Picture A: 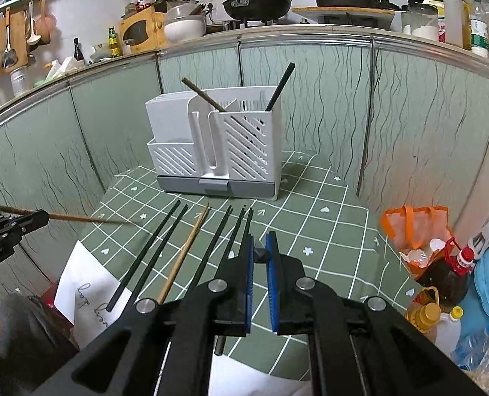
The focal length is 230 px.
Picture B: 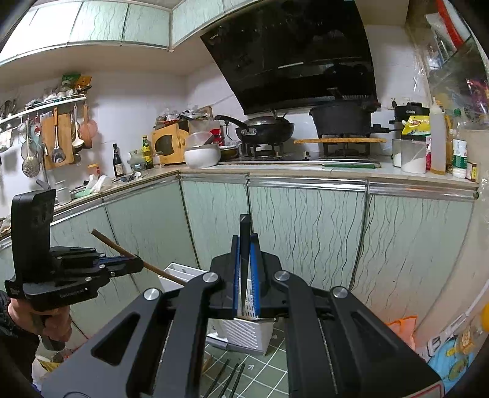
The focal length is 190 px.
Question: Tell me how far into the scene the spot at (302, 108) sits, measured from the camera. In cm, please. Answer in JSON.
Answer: {"result_cm": 105.9}

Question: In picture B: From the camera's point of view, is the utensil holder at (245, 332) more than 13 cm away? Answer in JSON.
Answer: {"result": true}

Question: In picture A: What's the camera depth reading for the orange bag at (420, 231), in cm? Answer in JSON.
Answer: {"result_cm": 54.2}

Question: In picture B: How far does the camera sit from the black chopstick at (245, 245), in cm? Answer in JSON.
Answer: {"result_cm": 11.5}

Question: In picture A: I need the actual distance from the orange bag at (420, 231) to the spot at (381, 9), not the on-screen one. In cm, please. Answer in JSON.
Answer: {"result_cm": 76.0}

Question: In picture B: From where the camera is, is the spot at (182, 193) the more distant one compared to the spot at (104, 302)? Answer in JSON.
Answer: {"result": true}

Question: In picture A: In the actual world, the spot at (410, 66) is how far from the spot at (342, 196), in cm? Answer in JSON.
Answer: {"result_cm": 45.4}

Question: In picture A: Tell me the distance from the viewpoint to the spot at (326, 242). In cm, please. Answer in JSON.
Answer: {"result_cm": 31.4}

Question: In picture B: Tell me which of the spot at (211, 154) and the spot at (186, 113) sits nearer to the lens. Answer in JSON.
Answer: {"result": "spot at (211, 154)"}

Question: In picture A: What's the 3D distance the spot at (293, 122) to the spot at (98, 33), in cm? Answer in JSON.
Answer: {"result_cm": 135.3}

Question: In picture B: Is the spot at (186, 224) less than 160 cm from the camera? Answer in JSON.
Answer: {"result": true}

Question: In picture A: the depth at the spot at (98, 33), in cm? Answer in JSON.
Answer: {"result_cm": 94.6}

